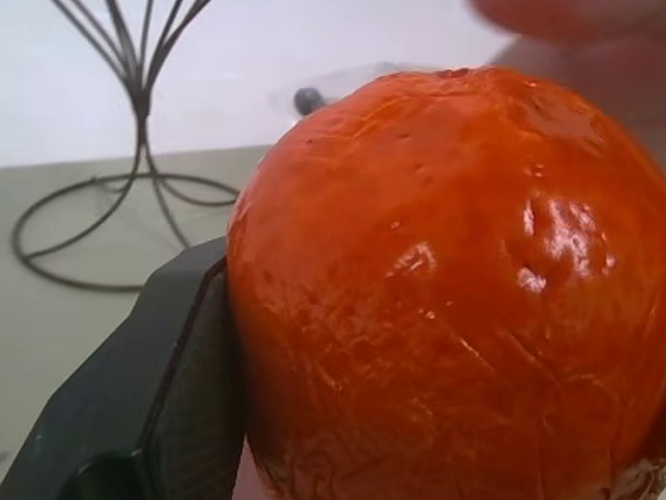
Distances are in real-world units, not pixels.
The Euclidean distance from the point at (455, 312) to the point at (48, 433) measures 4 cm.
In this image, the depth of the fruit located at (466, 333) is roughly 7 cm.
The point at (426, 316) is at a depth of 7 cm.
Measured from the camera, the point at (333, 202) is 7 cm away.
The z-distance from the camera to the point at (48, 433) is 6 cm.
A string stretched from the point at (333, 202) to the fruit located at (466, 333) would measure 2 cm.
The real-world distance between the point at (641, 468) and the point at (422, 441) is approximately 3 cm.
